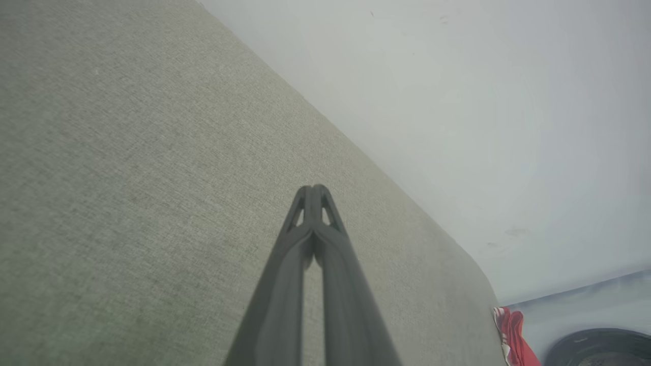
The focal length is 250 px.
From this vantage point, how far off is the surface at (x=397, y=338)?
Roughly 0.262 meters
need distance the surface at (x=397, y=338) to the surface at (x=579, y=20)
Roughly 0.660 meters
Any idea how far the surface at (x=425, y=121) is from the surface at (x=425, y=43)?
Roughly 0.180 meters
how far is it the surface at (x=375, y=239) to the surface at (x=430, y=231)
Roughly 0.228 meters
